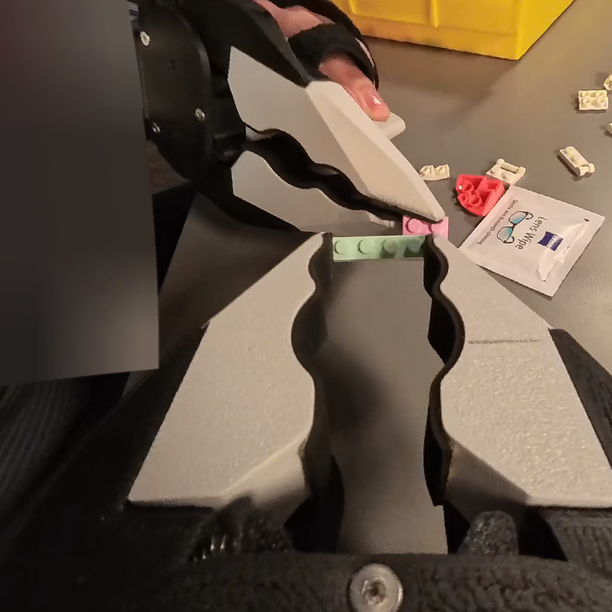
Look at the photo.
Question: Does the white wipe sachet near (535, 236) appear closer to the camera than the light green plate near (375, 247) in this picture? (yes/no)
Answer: no

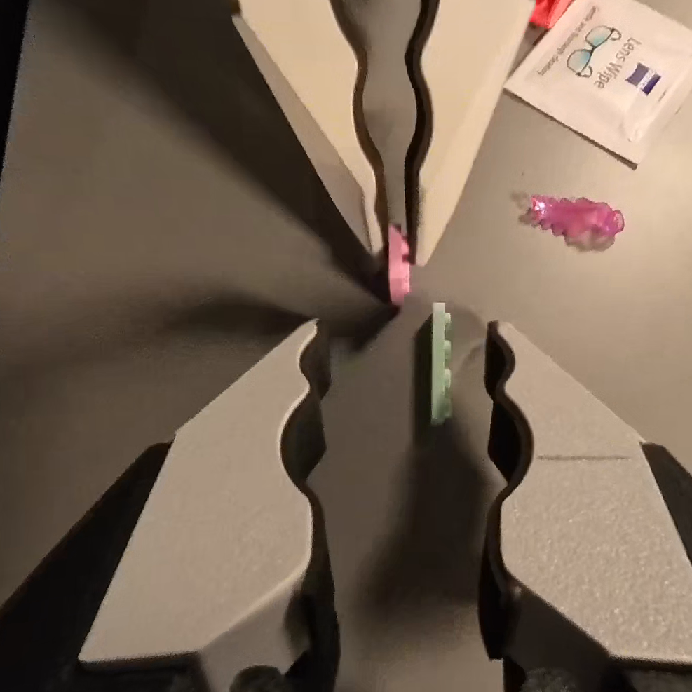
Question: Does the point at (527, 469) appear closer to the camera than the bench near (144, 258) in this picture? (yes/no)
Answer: yes

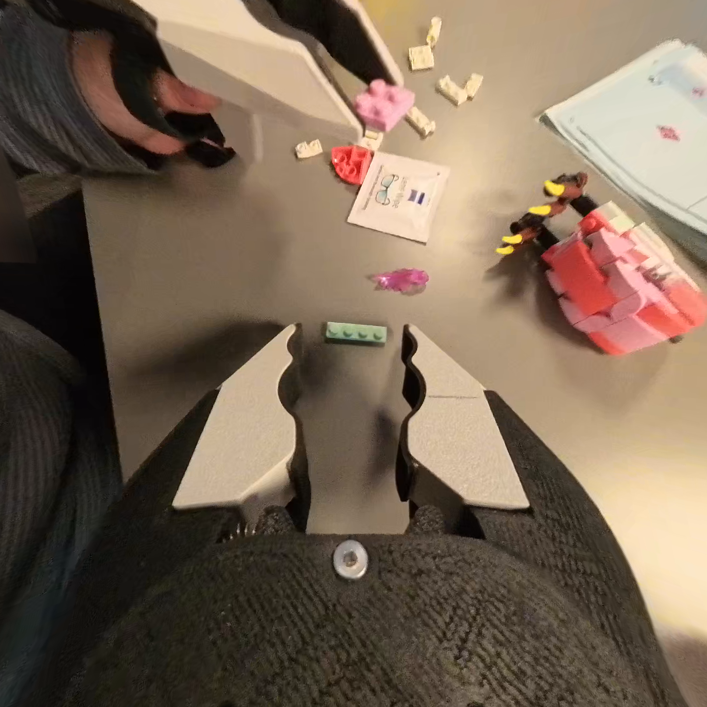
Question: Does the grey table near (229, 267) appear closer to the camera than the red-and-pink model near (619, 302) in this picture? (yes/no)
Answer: no

